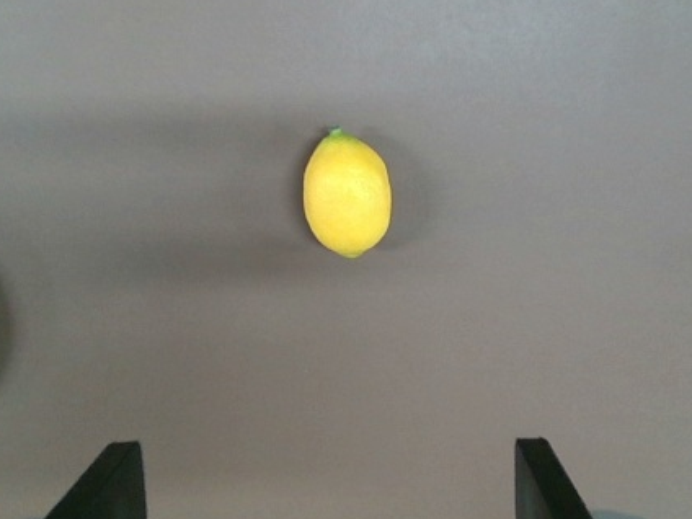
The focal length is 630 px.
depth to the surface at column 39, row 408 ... 544 millimetres
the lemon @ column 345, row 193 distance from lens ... 420 millimetres
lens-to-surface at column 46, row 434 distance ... 551 millimetres
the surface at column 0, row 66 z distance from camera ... 458 millimetres
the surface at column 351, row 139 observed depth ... 434 millimetres
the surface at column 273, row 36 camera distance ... 444 millimetres
